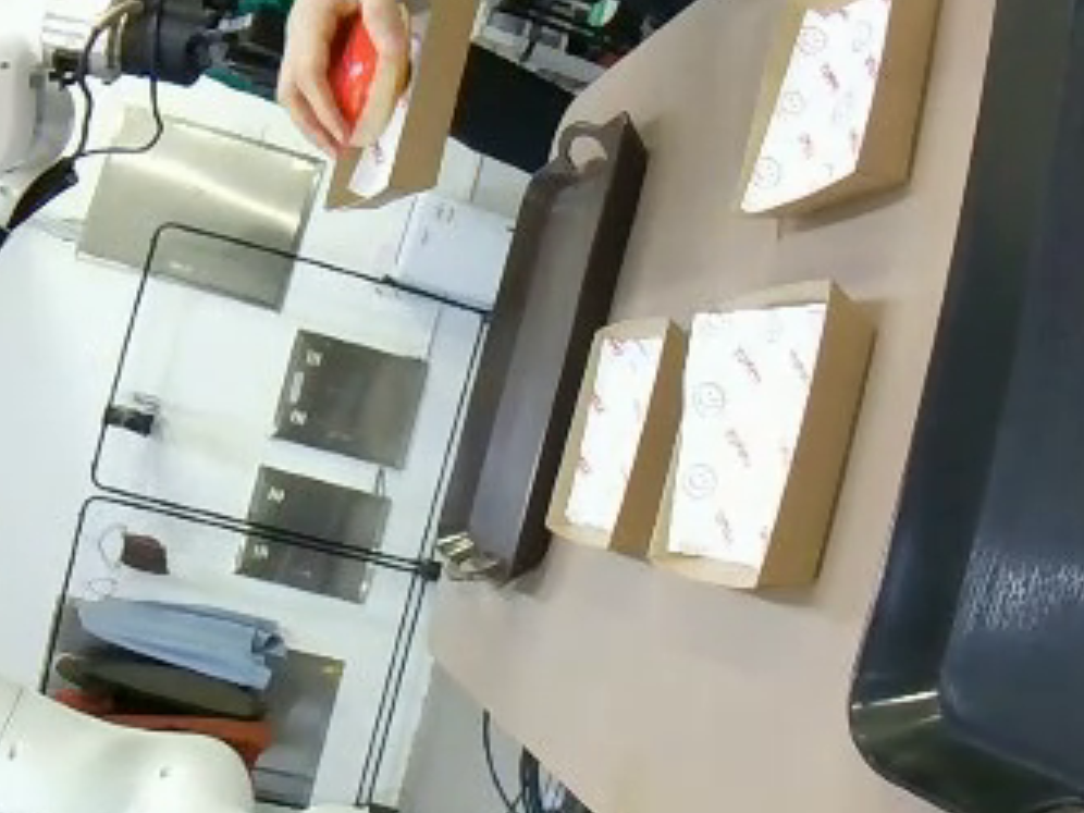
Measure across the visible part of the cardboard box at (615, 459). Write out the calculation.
Actual span: about 14.5 cm
Edge pixels: (594, 547), (650, 322)
Span in pixels = sqrt((650 - 594)^2 + (547 - 322)^2) = 232 px
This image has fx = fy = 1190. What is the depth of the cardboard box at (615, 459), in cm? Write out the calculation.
Depth = focal length * actual span / span in pixels = 1190 * 14.5 / 232 = 74.4 cm
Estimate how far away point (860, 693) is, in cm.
40.6
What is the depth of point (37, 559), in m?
3.909
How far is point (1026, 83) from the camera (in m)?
0.406
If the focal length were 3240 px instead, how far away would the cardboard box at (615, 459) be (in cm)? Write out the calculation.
Depth = focal length * actual span / span in pixels = 3240 * 14.5 / 232 = 202.5 cm
